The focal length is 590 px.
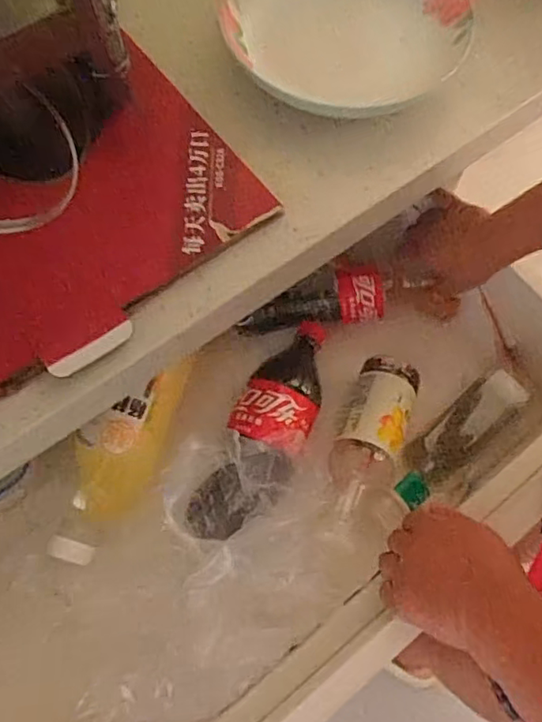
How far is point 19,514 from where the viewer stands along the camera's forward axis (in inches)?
22.32

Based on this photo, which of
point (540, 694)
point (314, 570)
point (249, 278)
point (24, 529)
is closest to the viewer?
point (540, 694)

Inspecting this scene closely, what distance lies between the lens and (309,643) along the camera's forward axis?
45.7cm

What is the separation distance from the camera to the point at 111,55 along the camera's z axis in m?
0.423

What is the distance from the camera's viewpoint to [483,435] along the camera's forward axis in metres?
0.604

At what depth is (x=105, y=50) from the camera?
0.416 metres

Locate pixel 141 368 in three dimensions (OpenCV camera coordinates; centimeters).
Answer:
(-9.0, 0.5, 41.6)

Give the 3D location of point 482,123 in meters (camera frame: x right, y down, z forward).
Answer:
(0.179, -0.201, 0.480)

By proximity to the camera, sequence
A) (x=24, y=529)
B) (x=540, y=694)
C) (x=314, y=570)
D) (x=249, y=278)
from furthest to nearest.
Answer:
1. (x=24, y=529)
2. (x=314, y=570)
3. (x=249, y=278)
4. (x=540, y=694)

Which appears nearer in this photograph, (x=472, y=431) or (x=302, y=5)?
(x=302, y=5)

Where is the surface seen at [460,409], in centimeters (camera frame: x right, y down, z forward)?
(19.4, 4.8, 59.6)

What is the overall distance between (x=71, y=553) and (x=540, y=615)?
37.3 centimetres

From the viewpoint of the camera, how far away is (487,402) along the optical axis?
597 millimetres

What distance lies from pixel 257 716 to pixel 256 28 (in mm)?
566

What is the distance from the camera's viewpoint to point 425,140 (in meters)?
0.475

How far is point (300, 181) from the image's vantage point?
452 millimetres

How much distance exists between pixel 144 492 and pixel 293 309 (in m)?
0.238

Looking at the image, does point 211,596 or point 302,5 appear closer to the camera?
point 211,596

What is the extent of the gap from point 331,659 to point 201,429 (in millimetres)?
246

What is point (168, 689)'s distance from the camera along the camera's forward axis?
44.0 centimetres

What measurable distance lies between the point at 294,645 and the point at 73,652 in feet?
0.782

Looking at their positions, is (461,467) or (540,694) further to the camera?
(461,467)

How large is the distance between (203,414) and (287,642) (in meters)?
0.232
